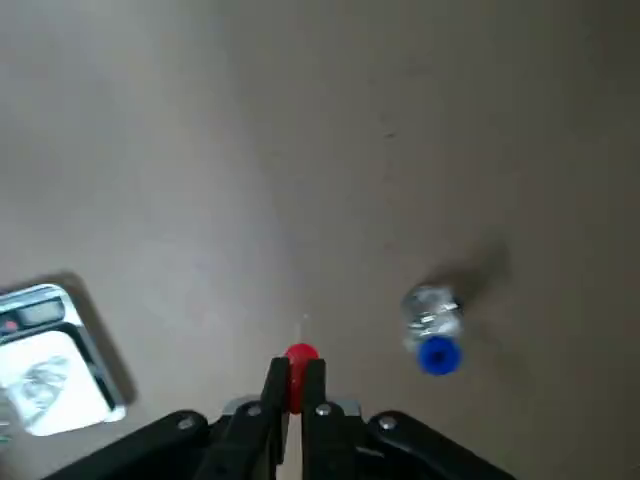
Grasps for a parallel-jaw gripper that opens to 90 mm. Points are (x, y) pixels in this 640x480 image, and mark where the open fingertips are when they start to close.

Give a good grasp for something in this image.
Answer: [[394, 335], [474, 337]]

